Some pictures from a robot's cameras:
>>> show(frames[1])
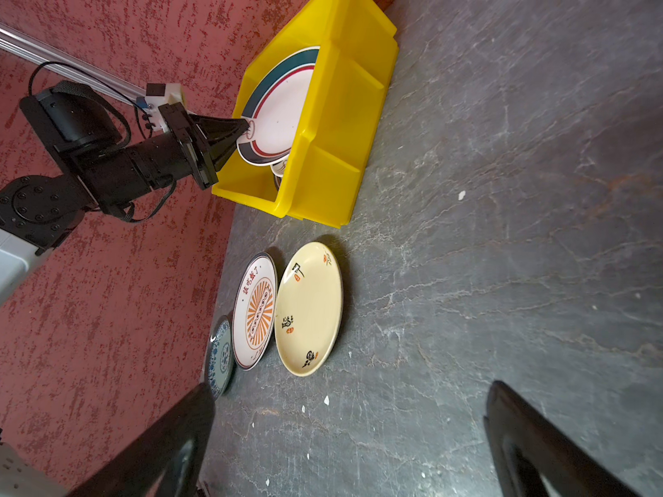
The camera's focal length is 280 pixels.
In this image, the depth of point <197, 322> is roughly 752 mm.
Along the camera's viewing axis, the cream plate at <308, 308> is 377 mm out.
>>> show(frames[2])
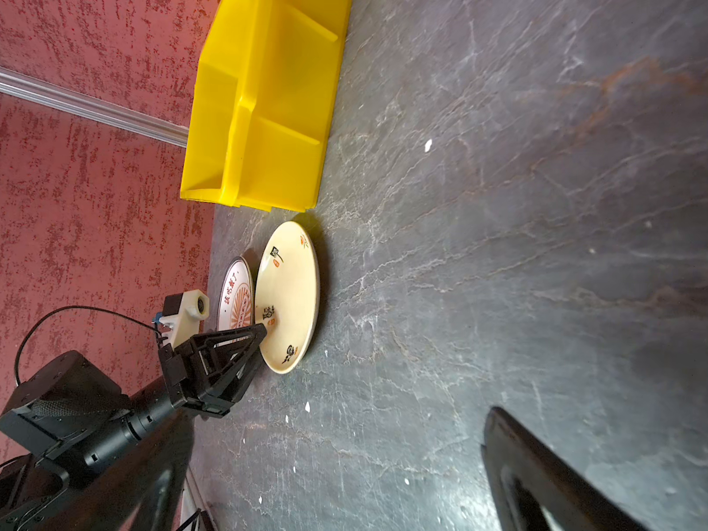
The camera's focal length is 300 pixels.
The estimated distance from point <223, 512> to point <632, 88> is 610 mm.
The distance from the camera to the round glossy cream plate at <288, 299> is 337 mm.
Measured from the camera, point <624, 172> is 124 mm away.
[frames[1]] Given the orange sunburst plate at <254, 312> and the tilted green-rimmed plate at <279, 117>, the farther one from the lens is the orange sunburst plate.
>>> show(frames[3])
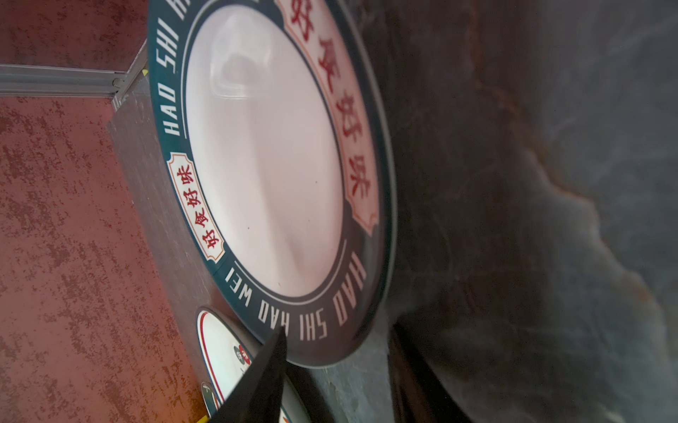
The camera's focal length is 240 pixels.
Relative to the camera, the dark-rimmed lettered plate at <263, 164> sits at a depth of 111 mm.
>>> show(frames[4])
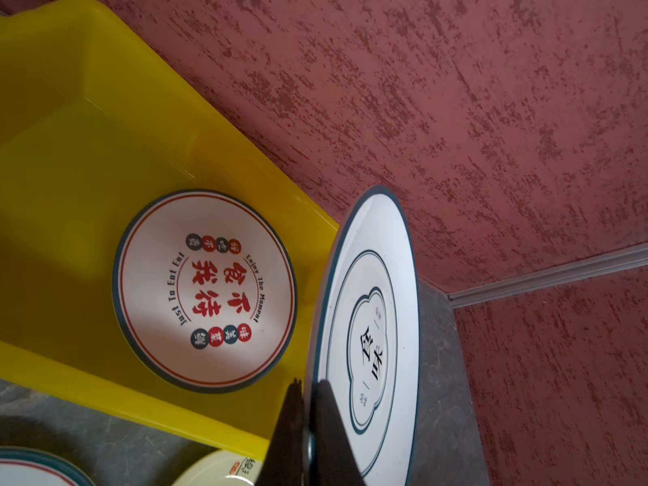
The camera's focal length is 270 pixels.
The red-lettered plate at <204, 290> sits 279 mm from the camera.
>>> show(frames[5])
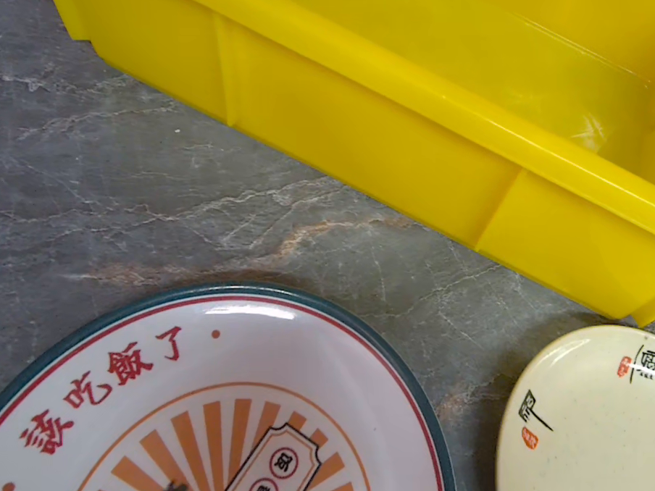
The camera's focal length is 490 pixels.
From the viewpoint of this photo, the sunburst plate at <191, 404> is 221 mm away.
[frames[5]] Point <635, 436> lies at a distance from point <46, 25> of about 393 mm.
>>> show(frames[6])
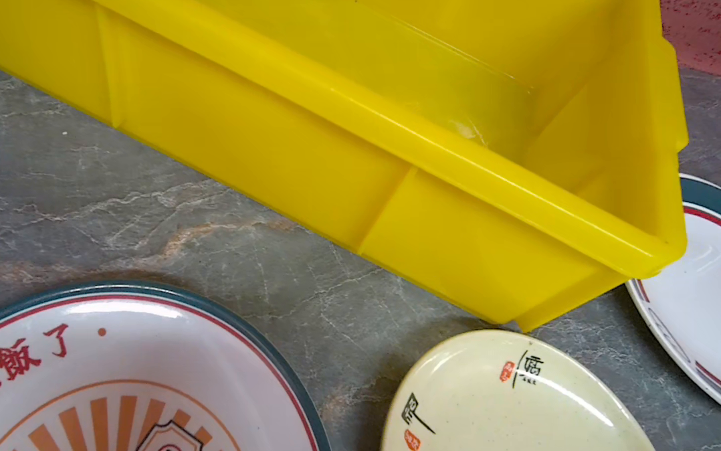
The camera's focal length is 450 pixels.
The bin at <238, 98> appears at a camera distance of 200 mm.
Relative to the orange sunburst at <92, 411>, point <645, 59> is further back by 113 mm.
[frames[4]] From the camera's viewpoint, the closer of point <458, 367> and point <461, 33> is point <461, 33>.
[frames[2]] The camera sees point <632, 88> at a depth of 124 mm.
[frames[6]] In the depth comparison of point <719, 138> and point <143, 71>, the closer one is point <143, 71>.
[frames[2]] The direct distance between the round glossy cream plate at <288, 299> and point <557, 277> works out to 260 mm.
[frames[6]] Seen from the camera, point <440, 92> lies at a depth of 365 mm.
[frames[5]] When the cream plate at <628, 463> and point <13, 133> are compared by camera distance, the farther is point <13, 133>.
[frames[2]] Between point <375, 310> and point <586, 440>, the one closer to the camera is point <586, 440>.
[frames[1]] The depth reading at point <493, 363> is 181 mm.
